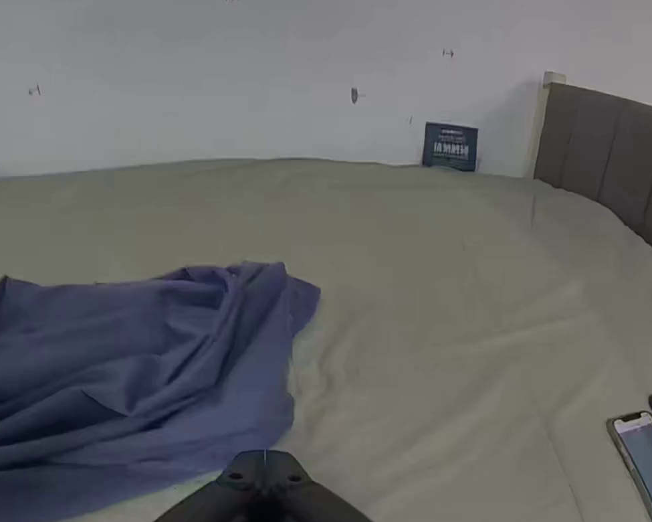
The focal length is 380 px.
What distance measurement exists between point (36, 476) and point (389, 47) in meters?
1.148

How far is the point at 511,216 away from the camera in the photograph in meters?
0.707

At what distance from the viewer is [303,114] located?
1.027 metres

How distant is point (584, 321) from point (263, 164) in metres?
0.789

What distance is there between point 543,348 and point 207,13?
3.470ft

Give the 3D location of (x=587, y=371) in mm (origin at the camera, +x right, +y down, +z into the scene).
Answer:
(290, 112, 345)

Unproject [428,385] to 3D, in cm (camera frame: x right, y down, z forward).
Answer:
(9.4, 11.0, 32.4)

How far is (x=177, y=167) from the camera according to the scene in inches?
36.33

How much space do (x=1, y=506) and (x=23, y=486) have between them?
24 millimetres

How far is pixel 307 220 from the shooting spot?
0.624 meters

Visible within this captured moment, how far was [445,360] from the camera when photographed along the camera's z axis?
13.94 inches

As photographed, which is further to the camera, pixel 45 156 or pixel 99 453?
pixel 45 156

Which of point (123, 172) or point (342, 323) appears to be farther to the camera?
point (123, 172)

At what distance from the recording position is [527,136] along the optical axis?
1.114 metres

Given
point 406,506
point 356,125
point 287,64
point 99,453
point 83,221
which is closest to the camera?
point 99,453

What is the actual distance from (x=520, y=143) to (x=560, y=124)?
0.677 ft

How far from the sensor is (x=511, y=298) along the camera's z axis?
453 millimetres

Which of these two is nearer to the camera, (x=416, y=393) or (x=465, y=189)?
(x=416, y=393)

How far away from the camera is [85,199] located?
0.691 meters

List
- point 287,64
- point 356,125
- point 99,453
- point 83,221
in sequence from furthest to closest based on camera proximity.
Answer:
point 356,125, point 287,64, point 83,221, point 99,453

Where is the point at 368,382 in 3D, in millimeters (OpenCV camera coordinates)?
(40, 106, 324)

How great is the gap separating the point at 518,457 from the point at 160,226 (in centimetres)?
57.0

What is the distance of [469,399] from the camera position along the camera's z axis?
0.313 meters
